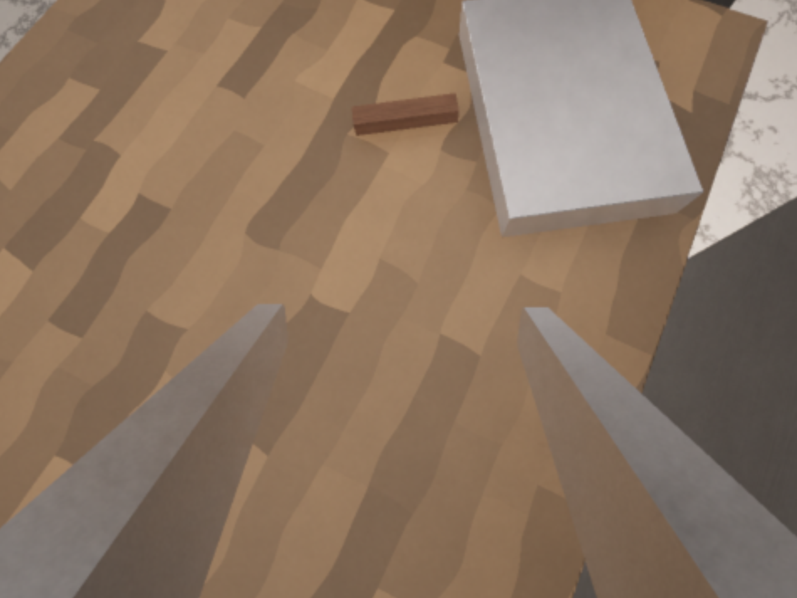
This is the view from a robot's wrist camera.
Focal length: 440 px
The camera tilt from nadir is 14°.
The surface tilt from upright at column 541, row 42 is 90°.
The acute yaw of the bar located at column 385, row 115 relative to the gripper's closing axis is 8°.
